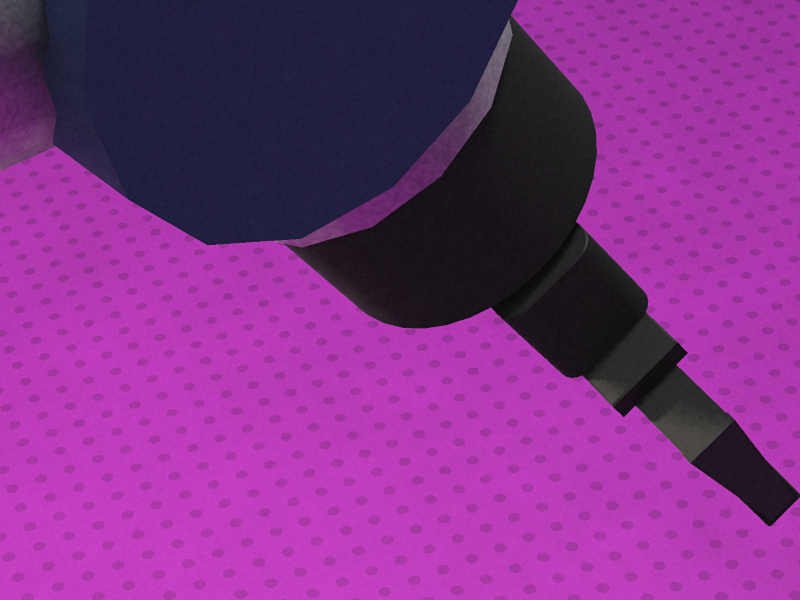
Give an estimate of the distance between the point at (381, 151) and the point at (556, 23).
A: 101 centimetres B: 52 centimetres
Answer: A
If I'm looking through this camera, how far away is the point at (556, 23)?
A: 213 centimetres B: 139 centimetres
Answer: B
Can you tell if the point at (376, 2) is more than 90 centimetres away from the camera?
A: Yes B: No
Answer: B
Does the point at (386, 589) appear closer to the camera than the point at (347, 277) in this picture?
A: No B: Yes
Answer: A
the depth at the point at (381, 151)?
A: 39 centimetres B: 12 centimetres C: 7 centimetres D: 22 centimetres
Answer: A
